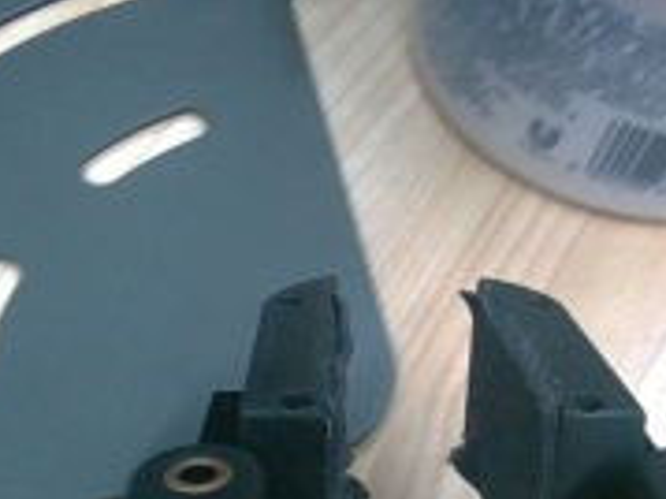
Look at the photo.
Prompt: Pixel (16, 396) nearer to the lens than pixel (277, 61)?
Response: Yes.

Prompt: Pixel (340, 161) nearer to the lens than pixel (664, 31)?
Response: No.

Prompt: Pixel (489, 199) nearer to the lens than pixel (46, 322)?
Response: No.

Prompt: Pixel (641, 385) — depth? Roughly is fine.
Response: Maybe 137 mm.

